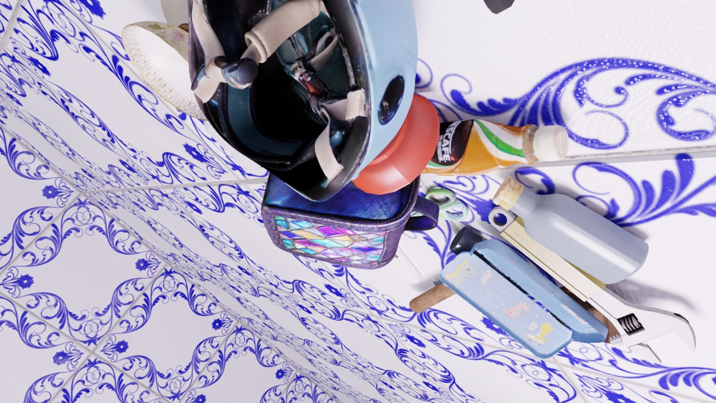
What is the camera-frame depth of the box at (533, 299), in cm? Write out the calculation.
Edges: (475, 243), (602, 342)
Real size across the view ≈ 21.8 cm
Size in the image = sqrt((602 - 475)^2 + (342 - 243)^2) = 161 px
Focal length ≈ 510 px
Depth = focal length * real size / size in the image = 510 * 21.8 / 161 = 69.1 cm
